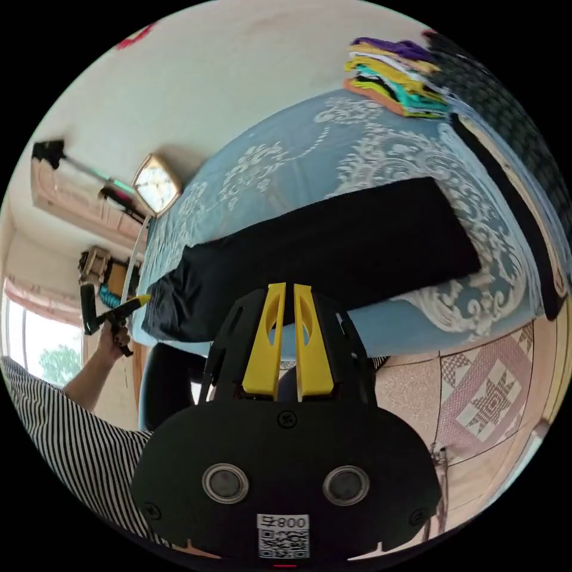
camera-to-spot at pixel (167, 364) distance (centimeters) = 43.7
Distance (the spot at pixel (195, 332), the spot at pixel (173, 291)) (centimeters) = 20.8
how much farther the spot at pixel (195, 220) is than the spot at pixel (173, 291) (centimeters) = 10.1
